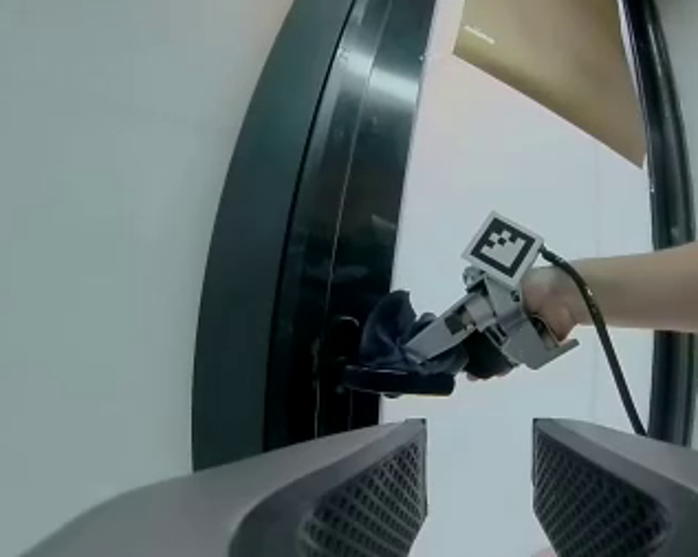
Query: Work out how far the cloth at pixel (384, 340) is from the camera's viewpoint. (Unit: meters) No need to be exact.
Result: Roughly 0.34 m from the viewpoint.
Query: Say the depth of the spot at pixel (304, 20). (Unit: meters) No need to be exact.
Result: Roughly 0.33 m.
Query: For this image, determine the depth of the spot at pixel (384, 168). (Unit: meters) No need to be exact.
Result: About 0.38 m from the camera.
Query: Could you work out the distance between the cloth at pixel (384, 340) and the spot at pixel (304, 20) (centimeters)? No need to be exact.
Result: It comes to 36 cm.
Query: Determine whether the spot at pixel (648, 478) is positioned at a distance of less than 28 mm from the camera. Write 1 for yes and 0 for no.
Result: 0
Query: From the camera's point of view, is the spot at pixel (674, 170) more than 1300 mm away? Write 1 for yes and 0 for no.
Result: 0
